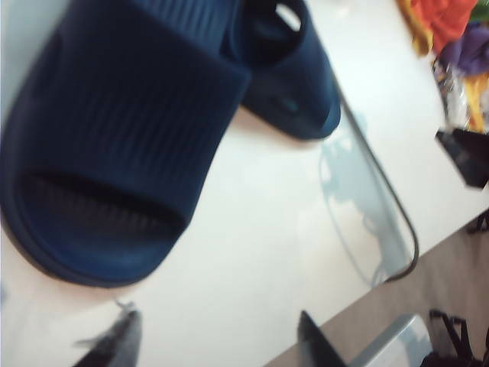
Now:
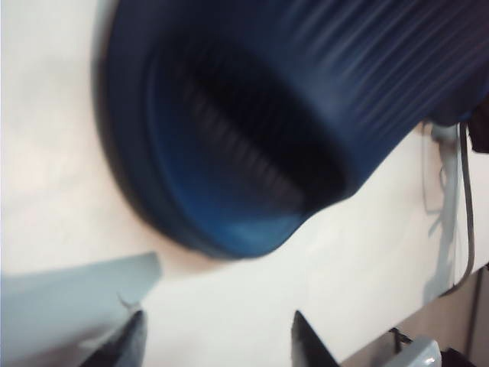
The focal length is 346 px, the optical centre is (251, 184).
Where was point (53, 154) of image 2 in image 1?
out of view
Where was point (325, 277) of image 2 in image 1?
[233, 290]
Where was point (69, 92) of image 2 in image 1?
out of view
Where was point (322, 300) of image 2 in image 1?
[237, 309]
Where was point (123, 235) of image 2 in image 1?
[33, 305]
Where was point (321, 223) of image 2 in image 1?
[213, 251]
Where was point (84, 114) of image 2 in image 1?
out of view
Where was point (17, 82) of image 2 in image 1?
out of view
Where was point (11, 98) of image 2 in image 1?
out of view
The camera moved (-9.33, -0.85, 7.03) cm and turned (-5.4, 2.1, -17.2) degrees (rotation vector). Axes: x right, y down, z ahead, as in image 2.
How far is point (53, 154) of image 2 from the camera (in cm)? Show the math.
Match in image 1: out of view, so can't triangulate
Depth ≈ 10.0 cm
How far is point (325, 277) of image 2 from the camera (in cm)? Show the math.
Match in image 1: (233, 290)
Lens distortion: small
Corrected for the turn = (233, 290) rotated by (5.4, -2.1, 17.2) degrees = (196, 244)
Disparity in x = 196 - 325 = -129 px
Pixels from centre = 196 - 251 = -55 px
Depth = (focal length * move right - pixels from centre * move ahead) / disparity = (346 * (-9.33) - (-55) * 7.03) / (-129) = (-3228.18 - (-386.65)) / (-129) = -2841.53 / (-129) = 22.0 cm
